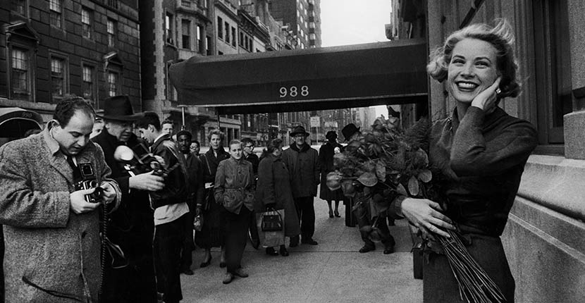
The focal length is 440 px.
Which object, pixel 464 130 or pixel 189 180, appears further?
pixel 189 180

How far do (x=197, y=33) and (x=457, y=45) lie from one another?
120 feet

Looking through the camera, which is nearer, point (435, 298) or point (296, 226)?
point (435, 298)

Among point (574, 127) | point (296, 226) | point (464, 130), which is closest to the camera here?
point (464, 130)

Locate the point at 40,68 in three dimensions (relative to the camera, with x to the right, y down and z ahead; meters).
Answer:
(-11.37, -3.74, 19.89)

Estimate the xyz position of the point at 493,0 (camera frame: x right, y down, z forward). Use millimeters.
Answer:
(2119, -1592, 4641)

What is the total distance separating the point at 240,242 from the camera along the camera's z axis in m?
6.58

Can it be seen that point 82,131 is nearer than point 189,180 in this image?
Yes

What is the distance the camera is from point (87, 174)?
3.01 metres

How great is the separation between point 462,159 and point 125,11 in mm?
29376

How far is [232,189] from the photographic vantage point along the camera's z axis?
6.66 meters

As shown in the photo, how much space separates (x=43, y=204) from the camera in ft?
8.76

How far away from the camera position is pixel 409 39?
6840 mm

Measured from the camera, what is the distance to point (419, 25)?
1134 cm

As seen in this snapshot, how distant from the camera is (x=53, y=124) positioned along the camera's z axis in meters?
2.91

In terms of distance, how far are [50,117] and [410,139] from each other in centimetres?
2128

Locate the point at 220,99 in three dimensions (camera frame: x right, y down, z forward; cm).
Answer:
(-115, -84, 711)

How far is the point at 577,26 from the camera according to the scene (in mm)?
2660

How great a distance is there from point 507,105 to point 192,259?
5.28m

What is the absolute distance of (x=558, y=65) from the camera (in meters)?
3.41

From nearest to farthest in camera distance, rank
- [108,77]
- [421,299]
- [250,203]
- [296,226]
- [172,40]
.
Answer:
[421,299]
[250,203]
[296,226]
[108,77]
[172,40]

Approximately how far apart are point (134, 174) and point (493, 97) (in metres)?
2.74

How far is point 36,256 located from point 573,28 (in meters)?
3.59
